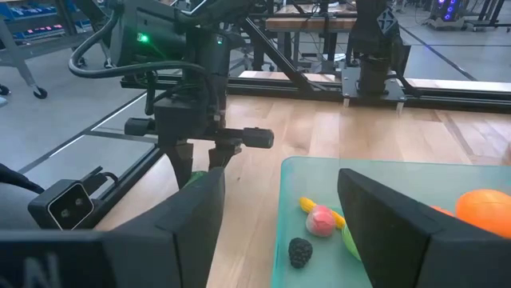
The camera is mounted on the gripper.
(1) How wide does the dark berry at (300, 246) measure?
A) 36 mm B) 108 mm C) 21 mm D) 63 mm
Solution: C
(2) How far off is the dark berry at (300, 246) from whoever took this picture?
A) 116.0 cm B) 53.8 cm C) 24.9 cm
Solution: C
